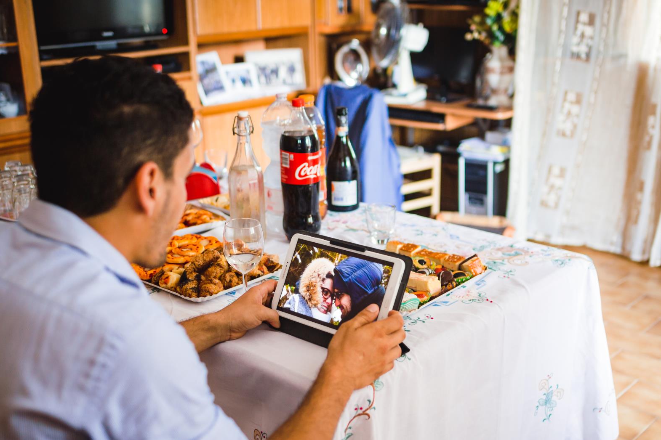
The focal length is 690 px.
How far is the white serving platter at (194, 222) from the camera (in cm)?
178.4
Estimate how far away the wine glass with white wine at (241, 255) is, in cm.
133.5
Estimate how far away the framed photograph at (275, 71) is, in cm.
419.5
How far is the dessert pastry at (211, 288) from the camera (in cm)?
138.2
